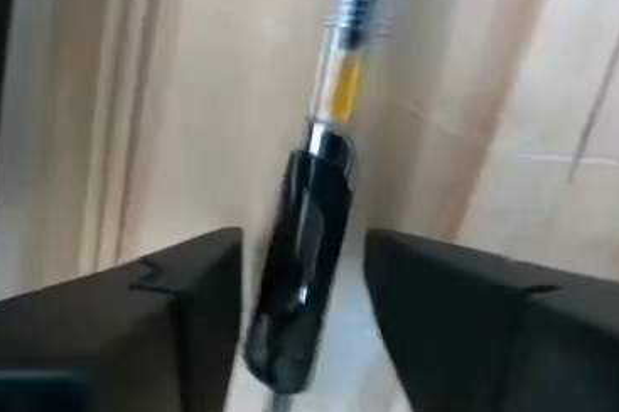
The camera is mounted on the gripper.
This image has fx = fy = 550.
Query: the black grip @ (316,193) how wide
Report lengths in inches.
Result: about 0.5 inches
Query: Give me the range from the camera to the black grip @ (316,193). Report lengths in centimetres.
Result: about 9.3 centimetres
